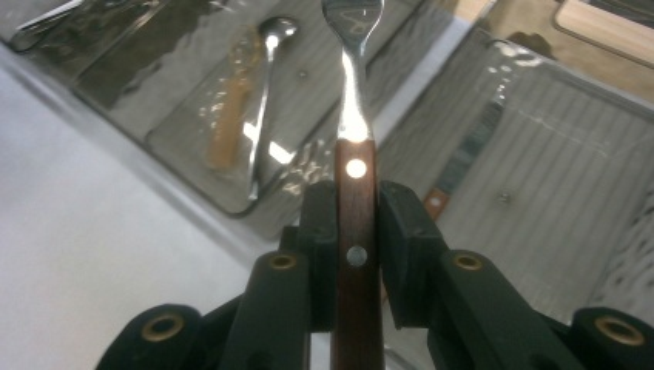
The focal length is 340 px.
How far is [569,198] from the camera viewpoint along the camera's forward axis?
23.3cm

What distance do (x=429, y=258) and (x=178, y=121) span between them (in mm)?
269

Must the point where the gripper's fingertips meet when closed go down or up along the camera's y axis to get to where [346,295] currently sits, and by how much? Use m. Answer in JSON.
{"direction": "down", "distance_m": 0.021}

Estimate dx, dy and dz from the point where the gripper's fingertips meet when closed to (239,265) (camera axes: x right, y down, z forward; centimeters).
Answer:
(-7.0, 5.1, 12.6)

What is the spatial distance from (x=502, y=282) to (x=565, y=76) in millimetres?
279

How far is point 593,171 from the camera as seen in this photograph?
23.8cm

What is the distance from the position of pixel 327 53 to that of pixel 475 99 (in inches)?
5.13

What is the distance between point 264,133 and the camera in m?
0.272

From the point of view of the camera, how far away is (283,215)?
0.806ft

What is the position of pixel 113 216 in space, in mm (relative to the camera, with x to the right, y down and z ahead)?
(-167, 25, 260)

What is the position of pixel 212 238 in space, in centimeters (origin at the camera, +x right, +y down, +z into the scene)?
(-8.4, 3.9, 24.7)

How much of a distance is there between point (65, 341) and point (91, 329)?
0.019 meters

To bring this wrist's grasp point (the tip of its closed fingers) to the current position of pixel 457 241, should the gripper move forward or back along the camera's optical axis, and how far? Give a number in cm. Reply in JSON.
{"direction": "forward", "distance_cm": 11.7}

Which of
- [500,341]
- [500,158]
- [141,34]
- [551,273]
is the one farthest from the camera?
[141,34]

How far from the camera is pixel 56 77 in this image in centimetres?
31.3

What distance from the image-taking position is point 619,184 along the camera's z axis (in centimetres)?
23.3

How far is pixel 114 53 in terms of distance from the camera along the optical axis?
31.4 centimetres

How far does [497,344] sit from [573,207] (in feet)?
0.769

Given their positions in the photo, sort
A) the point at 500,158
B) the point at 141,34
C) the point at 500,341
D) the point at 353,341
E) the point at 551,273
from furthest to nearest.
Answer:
the point at 141,34, the point at 500,158, the point at 551,273, the point at 353,341, the point at 500,341

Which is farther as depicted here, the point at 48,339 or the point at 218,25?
the point at 218,25

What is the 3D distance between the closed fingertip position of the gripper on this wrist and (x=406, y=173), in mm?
147

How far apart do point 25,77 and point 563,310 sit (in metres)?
0.486

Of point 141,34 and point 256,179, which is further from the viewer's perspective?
point 141,34

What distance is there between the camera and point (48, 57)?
0.321 m

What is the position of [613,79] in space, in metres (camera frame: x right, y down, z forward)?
(0.220, -0.081, 0.255)

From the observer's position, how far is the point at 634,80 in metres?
0.248

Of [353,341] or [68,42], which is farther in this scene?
[68,42]
